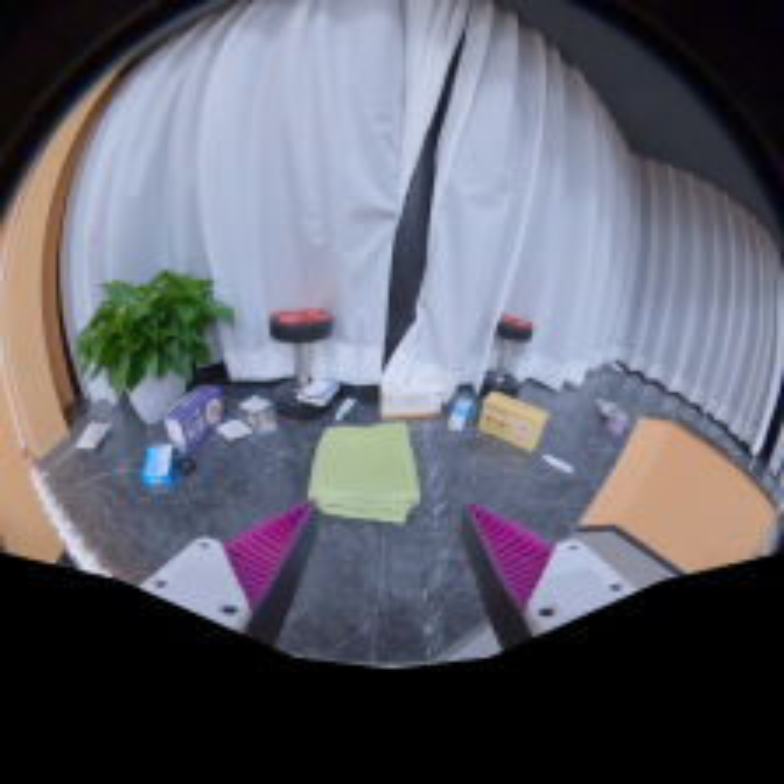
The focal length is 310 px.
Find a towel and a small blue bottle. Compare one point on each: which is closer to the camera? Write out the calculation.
Towel: at (365, 474), depth ≈ 55.8 cm
Small blue bottle: at (460, 411), depth ≈ 82.4 cm
Depths: 55.8 < 82.4
Closer: towel
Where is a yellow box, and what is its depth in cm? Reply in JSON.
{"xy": [516, 421], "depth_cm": 74.3}
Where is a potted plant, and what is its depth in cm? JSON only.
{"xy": [152, 334], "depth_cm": 48.8}
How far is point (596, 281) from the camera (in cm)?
92.7
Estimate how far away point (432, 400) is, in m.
0.85
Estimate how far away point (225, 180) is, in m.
0.49
